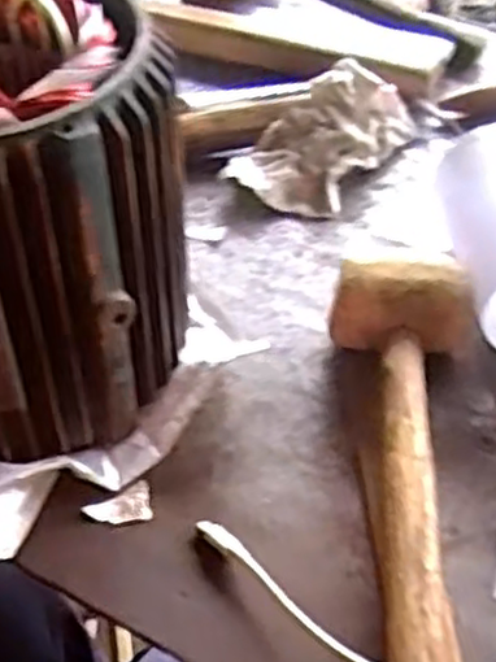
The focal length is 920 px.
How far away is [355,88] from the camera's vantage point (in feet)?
2.096

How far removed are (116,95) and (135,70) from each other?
0.057 feet

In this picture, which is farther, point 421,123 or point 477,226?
point 421,123

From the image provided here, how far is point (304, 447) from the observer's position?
0.507 m

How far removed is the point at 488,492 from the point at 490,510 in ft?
0.035

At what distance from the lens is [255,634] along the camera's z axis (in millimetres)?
431

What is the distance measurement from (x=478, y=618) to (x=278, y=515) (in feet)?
0.354

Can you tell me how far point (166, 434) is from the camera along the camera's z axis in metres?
0.499

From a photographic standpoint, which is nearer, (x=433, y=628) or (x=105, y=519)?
(x=433, y=628)

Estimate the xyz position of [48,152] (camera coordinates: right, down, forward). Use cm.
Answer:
(-7.8, -7.0, 35.7)

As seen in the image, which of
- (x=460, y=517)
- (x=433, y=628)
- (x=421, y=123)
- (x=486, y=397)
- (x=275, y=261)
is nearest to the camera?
(x=433, y=628)

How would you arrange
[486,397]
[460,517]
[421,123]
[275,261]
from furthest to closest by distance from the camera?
1. [421,123]
2. [275,261]
3. [486,397]
4. [460,517]

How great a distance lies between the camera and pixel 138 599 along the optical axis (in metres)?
0.447

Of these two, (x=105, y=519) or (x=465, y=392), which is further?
(x=465, y=392)

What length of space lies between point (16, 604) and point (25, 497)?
203 mm

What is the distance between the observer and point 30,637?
63.9 cm

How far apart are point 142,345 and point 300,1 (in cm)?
51.5

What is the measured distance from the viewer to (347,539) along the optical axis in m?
0.469

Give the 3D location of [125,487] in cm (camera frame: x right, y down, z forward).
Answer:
(-6.3, 8.0, 48.4)

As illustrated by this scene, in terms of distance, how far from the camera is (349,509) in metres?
0.481

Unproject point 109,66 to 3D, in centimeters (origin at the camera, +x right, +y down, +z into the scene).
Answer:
(-6.0, -11.4, 39.0)

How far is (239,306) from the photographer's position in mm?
574

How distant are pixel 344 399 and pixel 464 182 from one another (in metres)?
0.150
